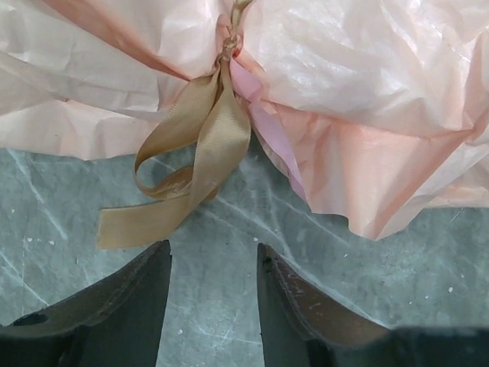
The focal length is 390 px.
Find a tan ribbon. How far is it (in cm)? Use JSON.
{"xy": [206, 121], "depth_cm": 18.3}
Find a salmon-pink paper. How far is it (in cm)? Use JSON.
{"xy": [409, 87], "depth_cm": 18.2}
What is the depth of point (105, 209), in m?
0.255
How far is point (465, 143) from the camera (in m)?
0.187
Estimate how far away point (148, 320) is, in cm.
10.8
